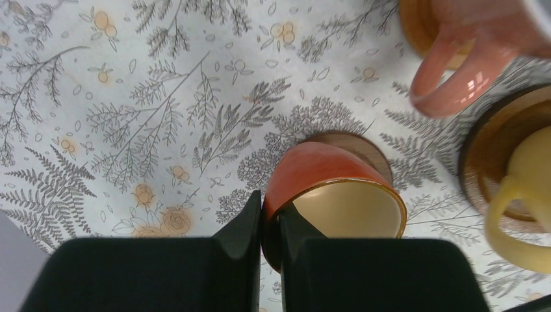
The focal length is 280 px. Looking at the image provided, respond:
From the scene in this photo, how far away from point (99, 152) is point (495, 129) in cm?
31.6

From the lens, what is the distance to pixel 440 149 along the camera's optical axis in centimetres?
20.8

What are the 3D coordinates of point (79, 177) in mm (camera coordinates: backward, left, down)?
(-263, 187, 17)

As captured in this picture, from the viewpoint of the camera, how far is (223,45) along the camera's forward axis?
0.677 feet

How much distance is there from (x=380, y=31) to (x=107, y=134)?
236 mm

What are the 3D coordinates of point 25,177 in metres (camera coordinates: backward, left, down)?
(-0.272, 0.248, 0.019)

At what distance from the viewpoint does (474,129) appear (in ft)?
0.643

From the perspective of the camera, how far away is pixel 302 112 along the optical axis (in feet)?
0.702

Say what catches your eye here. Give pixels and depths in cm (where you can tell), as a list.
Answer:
- brown cup (328, 195): 15.7 cm
- yellow cup (520, 208)

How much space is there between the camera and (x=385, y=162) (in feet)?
0.689

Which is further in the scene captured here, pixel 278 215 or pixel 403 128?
pixel 403 128

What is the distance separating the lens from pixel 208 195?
24.9 cm

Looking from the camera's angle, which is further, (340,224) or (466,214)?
(466,214)

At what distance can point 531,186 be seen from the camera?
168 millimetres

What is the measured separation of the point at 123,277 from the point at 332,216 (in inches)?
5.41

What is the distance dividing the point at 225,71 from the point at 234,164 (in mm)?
75

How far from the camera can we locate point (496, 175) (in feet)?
0.654

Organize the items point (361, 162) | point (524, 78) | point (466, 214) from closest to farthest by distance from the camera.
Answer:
point (361, 162)
point (524, 78)
point (466, 214)
